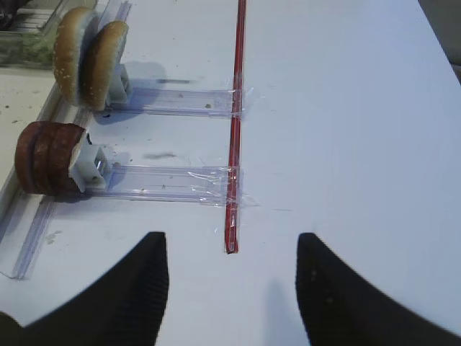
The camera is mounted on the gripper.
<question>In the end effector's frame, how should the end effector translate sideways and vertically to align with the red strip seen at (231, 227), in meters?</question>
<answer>right: 0.001m / down: 0.094m</answer>
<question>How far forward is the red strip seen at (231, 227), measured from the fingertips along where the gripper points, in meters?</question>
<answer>approx. 0.169m</answer>
